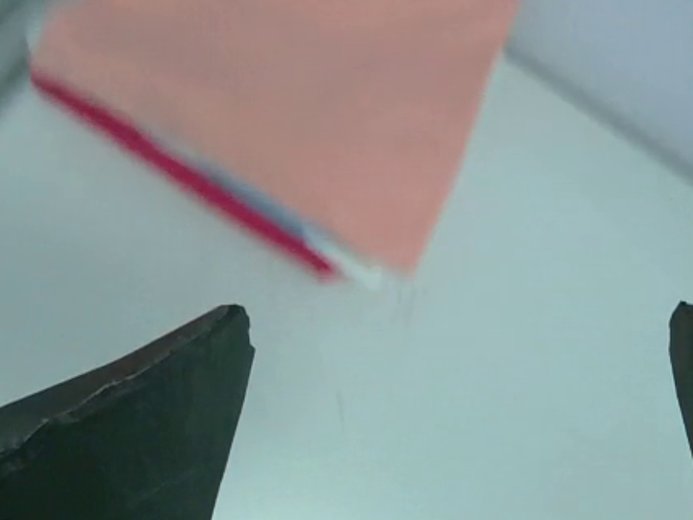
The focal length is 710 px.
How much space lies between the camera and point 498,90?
1.944 feet

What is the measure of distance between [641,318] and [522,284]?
0.11 meters

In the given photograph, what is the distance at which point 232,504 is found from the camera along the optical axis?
452 millimetres

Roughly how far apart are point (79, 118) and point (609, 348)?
1.374 feet

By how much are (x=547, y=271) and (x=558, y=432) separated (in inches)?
4.94

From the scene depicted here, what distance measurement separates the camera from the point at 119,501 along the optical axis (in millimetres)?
101

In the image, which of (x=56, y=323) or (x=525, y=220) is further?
(x=525, y=220)

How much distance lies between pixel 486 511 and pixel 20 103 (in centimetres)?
40.6

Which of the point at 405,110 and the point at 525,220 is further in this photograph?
the point at 525,220

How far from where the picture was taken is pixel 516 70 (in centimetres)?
59.1

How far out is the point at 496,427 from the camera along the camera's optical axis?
1.667ft

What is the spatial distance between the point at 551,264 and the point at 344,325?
18.0 centimetres

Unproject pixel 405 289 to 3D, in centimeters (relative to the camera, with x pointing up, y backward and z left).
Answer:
(-2.2, -52.1, -4.3)

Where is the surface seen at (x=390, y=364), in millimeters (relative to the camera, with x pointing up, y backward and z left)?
(-73, -502, -31)

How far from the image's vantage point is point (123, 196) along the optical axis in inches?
19.26

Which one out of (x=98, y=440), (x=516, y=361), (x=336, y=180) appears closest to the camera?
(x=98, y=440)

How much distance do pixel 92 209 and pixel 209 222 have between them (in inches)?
2.79

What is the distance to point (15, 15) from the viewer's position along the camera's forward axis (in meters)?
0.50

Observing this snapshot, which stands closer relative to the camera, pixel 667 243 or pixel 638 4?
pixel 638 4

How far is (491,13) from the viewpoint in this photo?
48.3 centimetres

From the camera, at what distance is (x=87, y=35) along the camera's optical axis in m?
0.42

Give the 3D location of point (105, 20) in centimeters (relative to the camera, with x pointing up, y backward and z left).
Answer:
(13.7, -42.8, 13.6)

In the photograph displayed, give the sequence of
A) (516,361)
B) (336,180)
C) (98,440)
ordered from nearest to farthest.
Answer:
(98,440), (336,180), (516,361)
